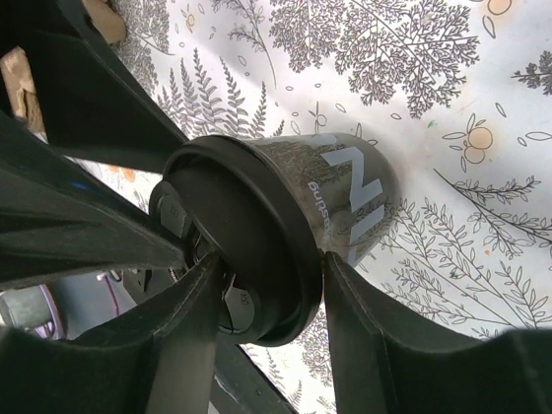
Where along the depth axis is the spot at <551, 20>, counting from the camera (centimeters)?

14.0 centimeters

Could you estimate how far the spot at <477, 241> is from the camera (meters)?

0.182 meters

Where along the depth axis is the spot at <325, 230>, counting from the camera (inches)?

5.8 inches

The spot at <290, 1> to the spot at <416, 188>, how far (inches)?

4.9 inches

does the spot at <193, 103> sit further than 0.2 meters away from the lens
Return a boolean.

true

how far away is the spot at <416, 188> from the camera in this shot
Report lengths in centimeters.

19.6 centimeters

